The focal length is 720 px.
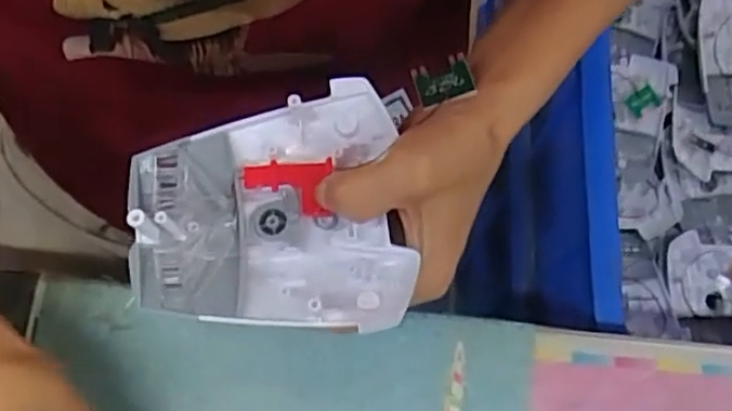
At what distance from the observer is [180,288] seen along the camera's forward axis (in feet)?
0.92

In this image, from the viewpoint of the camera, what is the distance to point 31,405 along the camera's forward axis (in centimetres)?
24.0

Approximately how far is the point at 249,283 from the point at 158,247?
0.04 meters

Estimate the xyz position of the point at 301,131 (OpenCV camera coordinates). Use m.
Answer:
(-0.027, -0.031, 0.302)

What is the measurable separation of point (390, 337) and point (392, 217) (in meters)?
0.07

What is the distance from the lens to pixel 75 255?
54.3cm

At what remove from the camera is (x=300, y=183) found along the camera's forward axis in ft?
0.97

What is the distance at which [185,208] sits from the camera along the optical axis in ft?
0.96

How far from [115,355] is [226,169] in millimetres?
105

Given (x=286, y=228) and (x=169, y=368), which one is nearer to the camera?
(x=286, y=228)

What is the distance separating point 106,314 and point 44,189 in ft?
0.77

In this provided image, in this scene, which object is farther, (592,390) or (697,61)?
(697,61)

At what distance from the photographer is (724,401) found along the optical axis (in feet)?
1.07

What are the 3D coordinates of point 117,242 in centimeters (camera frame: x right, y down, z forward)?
(-18.5, 2.8, 53.7)

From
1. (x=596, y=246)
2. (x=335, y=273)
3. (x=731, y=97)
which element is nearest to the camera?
(x=335, y=273)

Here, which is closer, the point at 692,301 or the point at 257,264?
the point at 257,264

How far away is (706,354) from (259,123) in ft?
0.76

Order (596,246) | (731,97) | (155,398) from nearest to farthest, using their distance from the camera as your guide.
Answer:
1. (155,398)
2. (596,246)
3. (731,97)

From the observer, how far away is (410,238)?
11.33 inches

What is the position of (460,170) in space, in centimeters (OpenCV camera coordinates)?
(3.7, -1.4, 28.5)

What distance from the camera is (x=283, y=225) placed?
0.30 meters

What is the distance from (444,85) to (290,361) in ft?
0.47

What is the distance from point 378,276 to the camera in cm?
28.5
